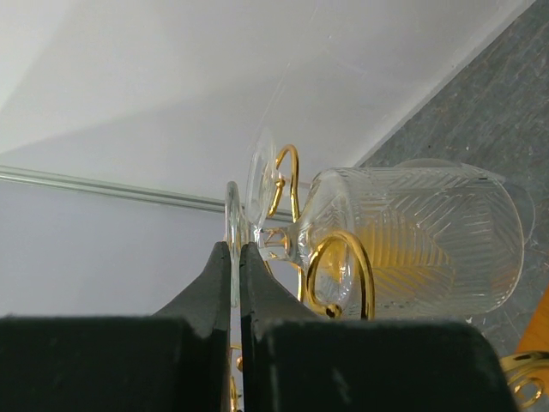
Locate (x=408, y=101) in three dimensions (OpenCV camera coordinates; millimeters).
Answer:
(235, -184, 677)

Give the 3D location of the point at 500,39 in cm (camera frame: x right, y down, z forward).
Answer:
(29.7, -22.1, 51.7)

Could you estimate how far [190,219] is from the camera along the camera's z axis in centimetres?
102.6

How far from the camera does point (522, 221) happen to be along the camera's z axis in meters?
0.438

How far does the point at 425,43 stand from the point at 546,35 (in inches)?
6.07

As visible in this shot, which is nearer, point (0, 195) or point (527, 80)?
point (527, 80)

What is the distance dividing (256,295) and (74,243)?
37.42 inches

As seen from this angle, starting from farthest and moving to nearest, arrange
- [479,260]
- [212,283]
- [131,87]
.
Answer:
1. [131,87]
2. [479,260]
3. [212,283]

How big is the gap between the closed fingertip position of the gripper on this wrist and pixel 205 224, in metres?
0.907

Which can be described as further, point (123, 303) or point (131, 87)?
point (123, 303)

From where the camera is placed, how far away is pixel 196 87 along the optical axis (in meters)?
0.655

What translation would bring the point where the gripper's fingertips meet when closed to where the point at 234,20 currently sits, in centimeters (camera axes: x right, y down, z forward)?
(-4.3, -28.7, 38.5)

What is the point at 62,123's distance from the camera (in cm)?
74.1

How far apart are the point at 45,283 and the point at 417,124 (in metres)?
0.874

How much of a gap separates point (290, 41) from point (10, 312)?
2.711ft

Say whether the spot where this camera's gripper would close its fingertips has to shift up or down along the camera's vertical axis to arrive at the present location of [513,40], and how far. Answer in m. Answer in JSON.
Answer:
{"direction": "up", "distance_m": 0.227}

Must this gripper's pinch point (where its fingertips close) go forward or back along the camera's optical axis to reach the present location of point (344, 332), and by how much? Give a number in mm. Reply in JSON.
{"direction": "back", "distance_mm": 114}

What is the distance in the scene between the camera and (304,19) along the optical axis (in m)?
0.536

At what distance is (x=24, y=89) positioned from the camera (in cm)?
65.2

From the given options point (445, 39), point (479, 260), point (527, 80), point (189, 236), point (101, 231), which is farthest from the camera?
point (189, 236)

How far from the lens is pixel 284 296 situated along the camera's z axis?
0.298ft

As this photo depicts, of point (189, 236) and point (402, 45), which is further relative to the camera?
point (189, 236)

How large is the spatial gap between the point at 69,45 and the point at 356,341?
2.252 ft

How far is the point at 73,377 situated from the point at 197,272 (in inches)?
38.63

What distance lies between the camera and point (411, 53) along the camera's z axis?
591 millimetres

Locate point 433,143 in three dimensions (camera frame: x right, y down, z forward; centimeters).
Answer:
(24.9, -9.8, 60.9)

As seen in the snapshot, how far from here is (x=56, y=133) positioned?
77.3cm
